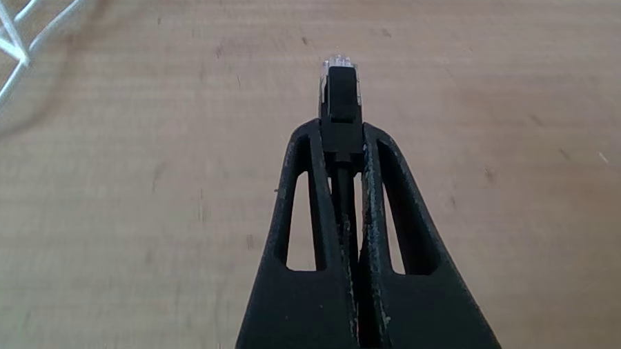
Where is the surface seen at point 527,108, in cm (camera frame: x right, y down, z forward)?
(8.6, -2.6, 17.8)

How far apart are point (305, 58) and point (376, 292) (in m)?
0.125

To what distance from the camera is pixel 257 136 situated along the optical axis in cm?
16.6

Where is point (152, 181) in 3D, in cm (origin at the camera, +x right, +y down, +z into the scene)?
(-5.6, 0.2, 15.9)

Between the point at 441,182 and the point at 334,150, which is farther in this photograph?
the point at 441,182

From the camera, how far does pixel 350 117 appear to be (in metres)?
0.120

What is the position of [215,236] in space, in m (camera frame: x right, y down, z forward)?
(-0.031, 0.020, 0.150)

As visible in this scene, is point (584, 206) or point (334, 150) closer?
point (334, 150)

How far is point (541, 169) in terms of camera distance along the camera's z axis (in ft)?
0.547

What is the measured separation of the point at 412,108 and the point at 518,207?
2.09 inches

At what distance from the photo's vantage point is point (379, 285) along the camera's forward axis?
0.080 metres

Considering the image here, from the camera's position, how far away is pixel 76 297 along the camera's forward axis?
0.456 ft

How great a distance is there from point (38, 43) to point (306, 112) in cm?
11.5

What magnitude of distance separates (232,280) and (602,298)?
120 millimetres

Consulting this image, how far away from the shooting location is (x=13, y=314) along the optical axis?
0.137 metres

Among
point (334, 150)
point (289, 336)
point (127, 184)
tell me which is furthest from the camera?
point (127, 184)

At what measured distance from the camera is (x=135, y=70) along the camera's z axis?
17.9 centimetres

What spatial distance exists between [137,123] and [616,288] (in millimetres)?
177

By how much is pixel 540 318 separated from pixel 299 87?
0.381 ft

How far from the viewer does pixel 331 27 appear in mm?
192

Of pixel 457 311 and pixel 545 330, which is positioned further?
pixel 545 330

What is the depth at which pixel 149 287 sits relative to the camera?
14.2 cm

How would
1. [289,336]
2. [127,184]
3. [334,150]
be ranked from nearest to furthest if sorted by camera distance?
[289,336] < [334,150] < [127,184]
